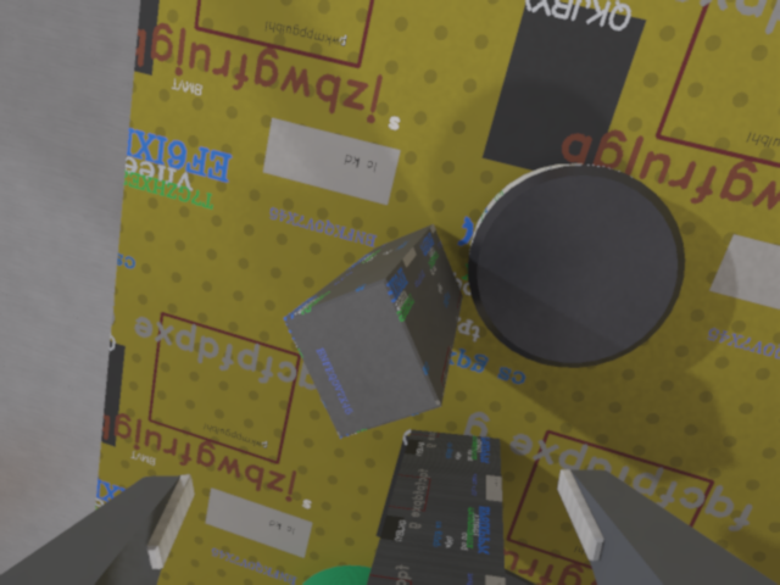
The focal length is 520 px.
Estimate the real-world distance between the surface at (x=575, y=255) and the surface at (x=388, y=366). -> 11 centimeters
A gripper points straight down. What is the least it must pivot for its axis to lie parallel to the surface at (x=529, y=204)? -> 90°
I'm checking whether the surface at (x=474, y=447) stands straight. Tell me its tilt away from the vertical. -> 0°
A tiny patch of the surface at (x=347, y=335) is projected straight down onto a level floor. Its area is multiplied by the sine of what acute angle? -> 90°
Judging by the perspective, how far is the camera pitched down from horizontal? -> 72°
